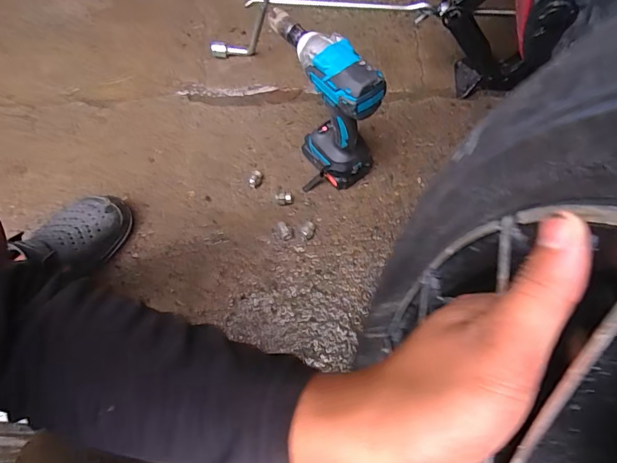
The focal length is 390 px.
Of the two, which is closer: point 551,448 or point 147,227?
point 551,448

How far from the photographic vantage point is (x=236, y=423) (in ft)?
0.57

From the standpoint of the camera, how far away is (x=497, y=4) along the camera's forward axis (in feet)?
2.04

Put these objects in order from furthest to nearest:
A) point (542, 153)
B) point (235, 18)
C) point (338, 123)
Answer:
point (235, 18) → point (338, 123) → point (542, 153)

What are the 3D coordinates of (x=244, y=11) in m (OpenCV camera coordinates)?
(-0.143, -0.491, 0.874)

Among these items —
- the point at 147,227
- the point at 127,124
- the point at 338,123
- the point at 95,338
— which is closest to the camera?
the point at 95,338

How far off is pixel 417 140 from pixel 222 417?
2.039 feet

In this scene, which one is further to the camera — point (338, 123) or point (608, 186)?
point (338, 123)

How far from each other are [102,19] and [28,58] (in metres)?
0.18

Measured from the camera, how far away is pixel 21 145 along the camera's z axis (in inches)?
29.89

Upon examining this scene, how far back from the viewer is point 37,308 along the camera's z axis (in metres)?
0.22

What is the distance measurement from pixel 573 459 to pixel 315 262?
48.4cm

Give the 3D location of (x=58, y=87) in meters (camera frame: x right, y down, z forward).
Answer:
(-0.530, -0.305, 0.830)

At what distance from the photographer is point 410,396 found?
145 millimetres

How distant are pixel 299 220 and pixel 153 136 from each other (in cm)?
33.7

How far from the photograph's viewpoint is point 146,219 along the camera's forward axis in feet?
2.18

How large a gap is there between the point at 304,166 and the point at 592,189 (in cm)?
56.2

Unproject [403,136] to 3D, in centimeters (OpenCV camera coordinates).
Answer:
(17.2, -17.2, 70.9)

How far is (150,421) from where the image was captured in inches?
7.97

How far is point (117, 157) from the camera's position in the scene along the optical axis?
723mm

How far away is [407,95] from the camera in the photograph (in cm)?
76.4

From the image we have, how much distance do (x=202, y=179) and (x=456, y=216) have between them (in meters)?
0.54

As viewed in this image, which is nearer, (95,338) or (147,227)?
(95,338)
